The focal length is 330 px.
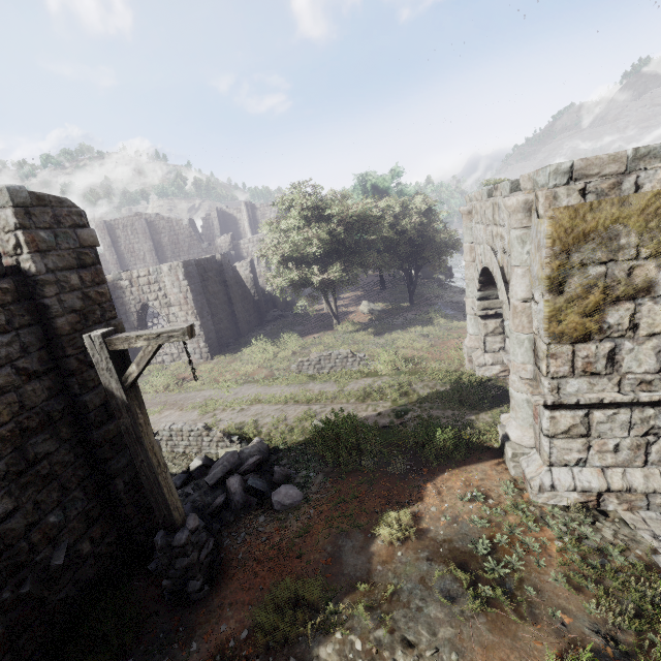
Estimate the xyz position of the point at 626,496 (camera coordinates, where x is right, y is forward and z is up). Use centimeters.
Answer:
(528, 590, -296)

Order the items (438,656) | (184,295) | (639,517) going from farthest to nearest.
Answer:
(184,295), (639,517), (438,656)

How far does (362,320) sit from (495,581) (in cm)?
1871

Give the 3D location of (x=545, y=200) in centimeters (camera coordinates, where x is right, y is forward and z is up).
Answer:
(324, 497, 195)

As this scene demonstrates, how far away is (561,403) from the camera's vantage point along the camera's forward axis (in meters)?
5.65

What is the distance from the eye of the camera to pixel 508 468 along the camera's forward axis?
7.13 metres

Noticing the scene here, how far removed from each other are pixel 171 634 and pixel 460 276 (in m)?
56.4

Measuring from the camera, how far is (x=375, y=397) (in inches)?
445

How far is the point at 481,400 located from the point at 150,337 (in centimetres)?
932

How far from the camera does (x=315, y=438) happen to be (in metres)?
9.25

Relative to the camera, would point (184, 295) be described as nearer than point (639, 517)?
No

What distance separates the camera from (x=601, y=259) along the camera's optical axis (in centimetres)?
500

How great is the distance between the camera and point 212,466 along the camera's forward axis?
880cm

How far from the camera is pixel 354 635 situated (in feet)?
15.3

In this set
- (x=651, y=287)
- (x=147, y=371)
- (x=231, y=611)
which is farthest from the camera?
(x=147, y=371)

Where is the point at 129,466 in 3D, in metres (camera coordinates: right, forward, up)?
(-4.13, 6.80, -2.79)

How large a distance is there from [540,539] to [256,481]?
5.86 m

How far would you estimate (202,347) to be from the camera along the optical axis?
19219 millimetres

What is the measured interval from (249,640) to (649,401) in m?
7.23

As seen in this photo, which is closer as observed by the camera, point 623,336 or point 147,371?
point 623,336

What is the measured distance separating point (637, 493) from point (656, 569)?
4.17 feet

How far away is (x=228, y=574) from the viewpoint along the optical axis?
6.02m

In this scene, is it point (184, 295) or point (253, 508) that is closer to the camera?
point (253, 508)
